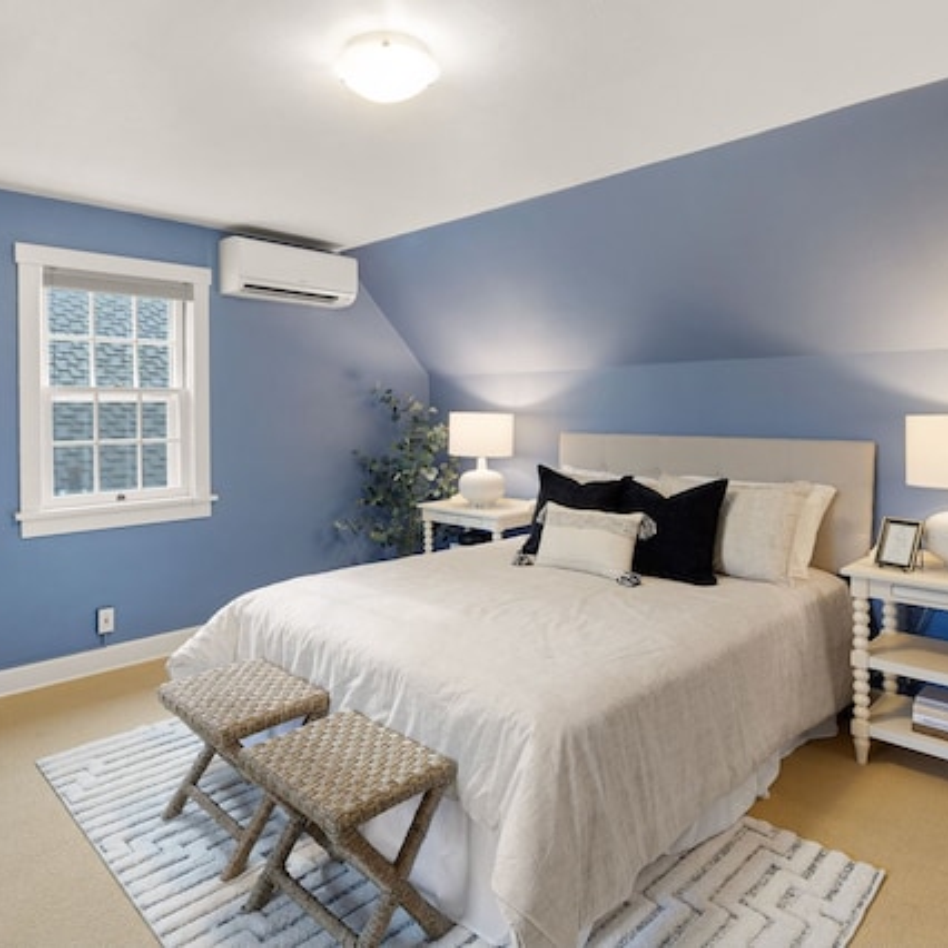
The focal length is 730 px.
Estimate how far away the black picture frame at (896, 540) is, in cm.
277.3
